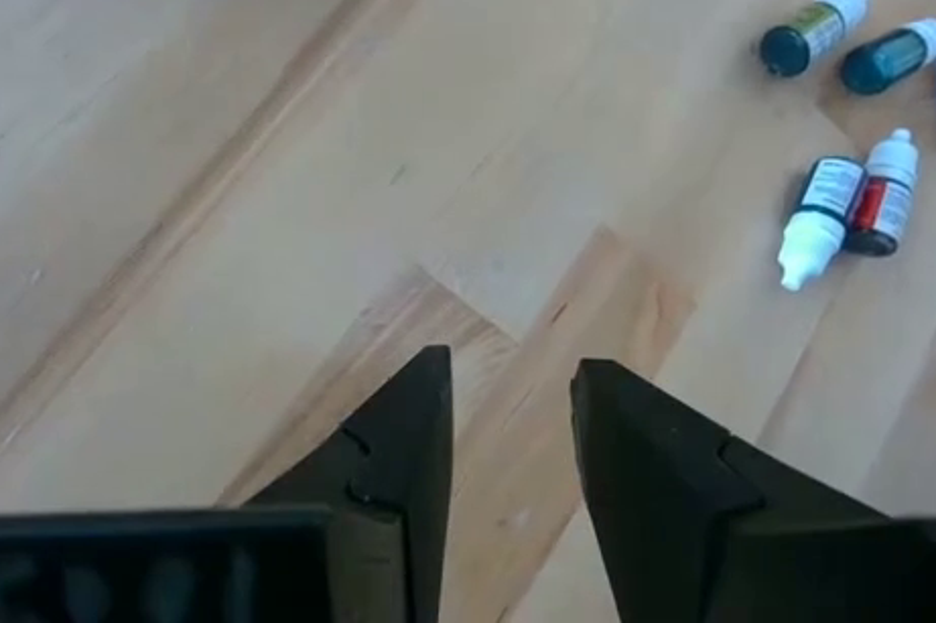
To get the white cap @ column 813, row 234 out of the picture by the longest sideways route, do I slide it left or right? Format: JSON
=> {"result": "left"}
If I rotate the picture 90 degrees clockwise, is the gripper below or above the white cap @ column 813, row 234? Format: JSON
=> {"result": "above"}
